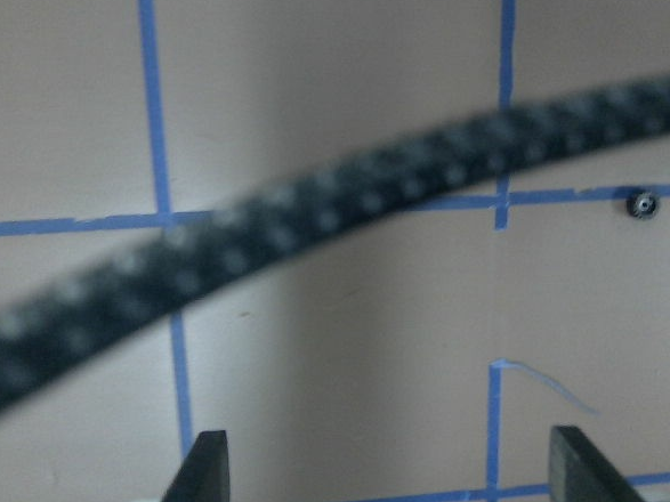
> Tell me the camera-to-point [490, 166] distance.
25.1 centimetres
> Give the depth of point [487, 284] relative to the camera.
39.9 centimetres
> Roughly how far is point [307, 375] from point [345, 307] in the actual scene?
6.1 centimetres
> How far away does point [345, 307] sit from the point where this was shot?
39.8 centimetres
